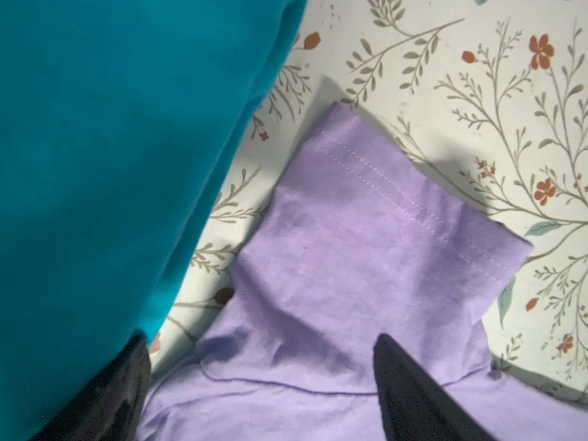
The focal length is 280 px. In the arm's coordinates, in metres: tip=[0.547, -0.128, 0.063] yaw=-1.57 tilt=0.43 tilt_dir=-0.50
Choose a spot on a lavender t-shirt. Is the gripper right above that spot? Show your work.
Lavender t-shirt: at (369, 255)
Where the gripper would land: (238, 295)
Error right in the picture ~ 0.069 m
Error up in the picture ~ 0.014 m
Picture right, in the arm's axes = (cos(yaw), sin(yaw)) = (cos(-1.57), sin(-1.57)) = (0.001, -1.000)
Picture up, in the arm's axes = (-sin(yaw), cos(yaw)) = (1.000, 0.001)
Move = error right * picture right + error up * picture up = 0.069 * (0.001, -1.000) + 0.014 * (1.000, 0.001) = (0.014, -0.069) m
Goal = tip + move = (0.547, -0.128) + (0.014, -0.069) = (0.561, -0.197) m
Distance to move = sqrt(0.014**2 + (-0.069)**2) = 0.070 m
Lined up (within 0.02 m)? 0.070 >= 0.02, so no
